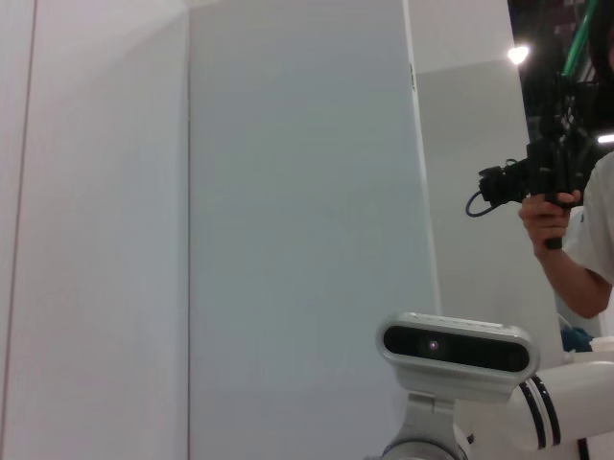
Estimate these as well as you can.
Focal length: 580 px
the depth at the pale wall at <289, 192>?
[A] 1771 mm [B] 896 mm [C] 229 mm [D] 453 mm
=> B
what depth is the point at <489, 53> at
[A] 1899 mm [B] 1307 mm [C] 619 mm [D] 899 mm
=> A
So is the point at <234, 236> further from the camera than 400 mm, would you say?
[A] Yes [B] No
=> A
Give the depth of the point at <275, 126> relative to the camera.
[A] 93 mm [B] 930 mm [C] 200 mm [D] 431 mm
=> B
How far away from the viewer does the point at <226, 434> sit?
[A] 384 mm [B] 842 mm
=> B
